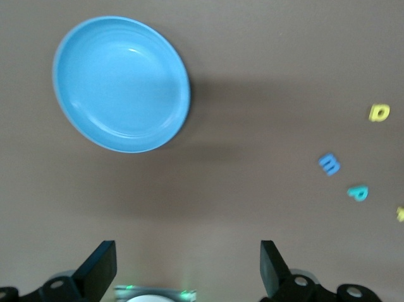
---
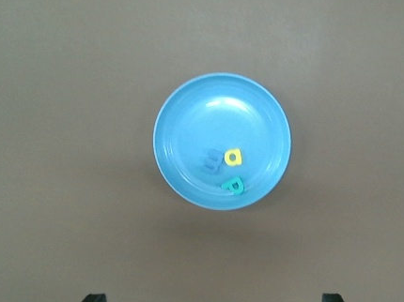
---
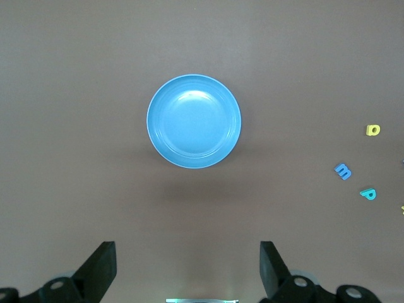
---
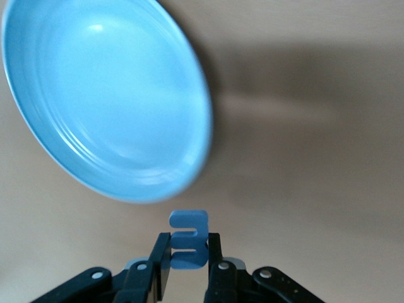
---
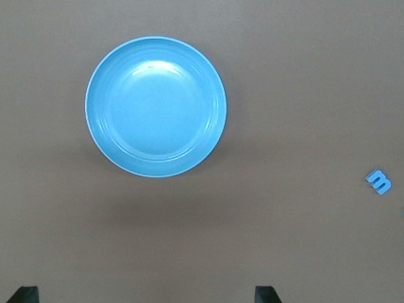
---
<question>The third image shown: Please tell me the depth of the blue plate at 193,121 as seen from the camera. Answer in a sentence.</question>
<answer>Looking through the camera, the blue plate at 193,121 is about 53.1 cm away.</answer>
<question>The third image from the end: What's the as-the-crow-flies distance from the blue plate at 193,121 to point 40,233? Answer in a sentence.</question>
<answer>Measured point to point, the blue plate at 193,121 and point 40,233 are 47.1 cm apart.</answer>
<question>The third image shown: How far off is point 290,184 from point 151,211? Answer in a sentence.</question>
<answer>Between point 151,211 and point 290,184, the distance is 33.6 cm.</answer>
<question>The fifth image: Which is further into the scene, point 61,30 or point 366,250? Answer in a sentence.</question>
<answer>Checking point 61,30 against point 366,250, the farther from the camera turns out to be point 366,250.</answer>
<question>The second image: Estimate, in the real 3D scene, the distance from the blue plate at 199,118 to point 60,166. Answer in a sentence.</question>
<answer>The 3D distance between the blue plate at 199,118 and point 60,166 comes to 22.7 cm.</answer>
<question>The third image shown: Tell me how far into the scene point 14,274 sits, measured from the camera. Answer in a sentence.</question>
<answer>The distance between the lens and point 14,274 is 62.7 cm.</answer>
